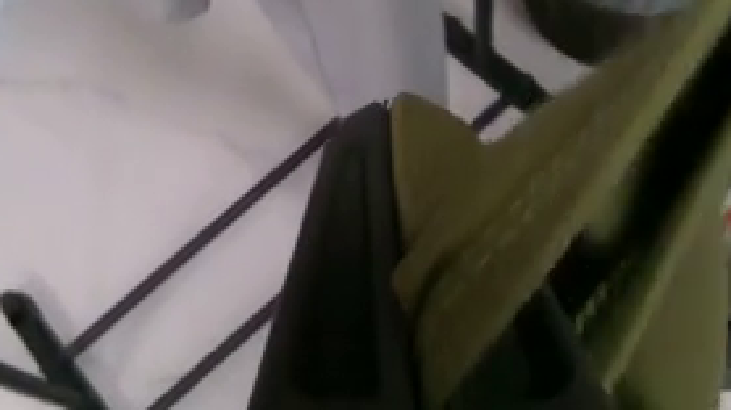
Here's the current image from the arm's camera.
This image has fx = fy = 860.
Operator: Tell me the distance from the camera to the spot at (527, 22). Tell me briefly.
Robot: It's about 1.27 m away.
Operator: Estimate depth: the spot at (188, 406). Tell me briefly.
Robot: Roughly 1.10 m.
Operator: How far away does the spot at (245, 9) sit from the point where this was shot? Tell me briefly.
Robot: The depth is 1.33 m.
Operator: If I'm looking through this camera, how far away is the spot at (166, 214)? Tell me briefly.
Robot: Somewhere near 1.21 m.
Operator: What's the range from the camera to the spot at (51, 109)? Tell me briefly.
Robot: About 1.30 m from the camera.
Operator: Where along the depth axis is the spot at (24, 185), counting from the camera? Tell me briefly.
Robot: The camera is 1.25 m from the spot at (24, 185).
